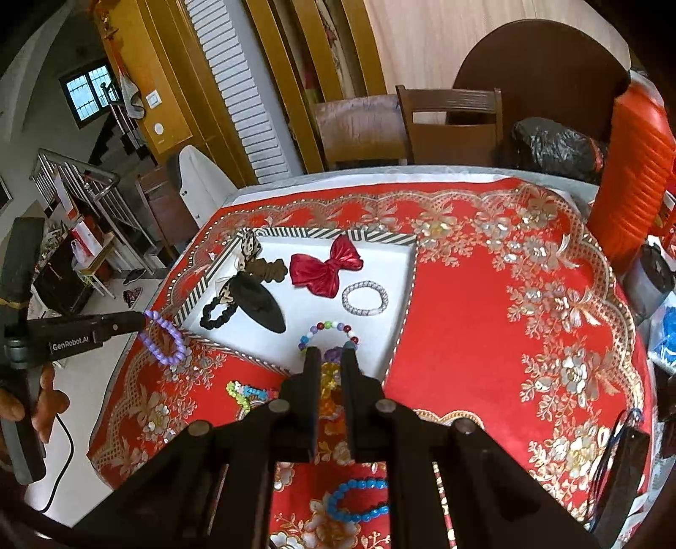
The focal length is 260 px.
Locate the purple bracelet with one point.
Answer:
(165, 342)

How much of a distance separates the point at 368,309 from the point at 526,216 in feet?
1.188

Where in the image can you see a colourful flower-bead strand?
(249, 391)

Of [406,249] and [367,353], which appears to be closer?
[367,353]

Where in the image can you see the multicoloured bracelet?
(330, 330)

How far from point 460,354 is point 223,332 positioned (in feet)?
1.064

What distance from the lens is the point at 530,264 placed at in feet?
0.990

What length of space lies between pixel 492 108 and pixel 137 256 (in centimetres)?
272.1

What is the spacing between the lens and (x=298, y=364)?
0.989 feet

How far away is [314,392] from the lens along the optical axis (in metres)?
0.091

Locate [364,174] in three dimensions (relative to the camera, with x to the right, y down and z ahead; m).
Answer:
(0.093, -0.278, 0.581)

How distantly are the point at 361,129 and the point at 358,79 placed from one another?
236 millimetres

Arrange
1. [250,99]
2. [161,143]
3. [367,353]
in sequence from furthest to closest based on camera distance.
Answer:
1. [161,143]
2. [250,99]
3. [367,353]

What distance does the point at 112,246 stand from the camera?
1924 mm

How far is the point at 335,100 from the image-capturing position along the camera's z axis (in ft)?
2.734

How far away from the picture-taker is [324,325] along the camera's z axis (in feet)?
1.059

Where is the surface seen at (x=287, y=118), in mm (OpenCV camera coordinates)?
(-196, -856, 1085)

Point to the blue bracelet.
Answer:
(359, 498)

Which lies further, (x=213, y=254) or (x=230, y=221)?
(x=230, y=221)

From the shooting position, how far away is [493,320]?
271mm

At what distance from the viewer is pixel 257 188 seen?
0.686 metres
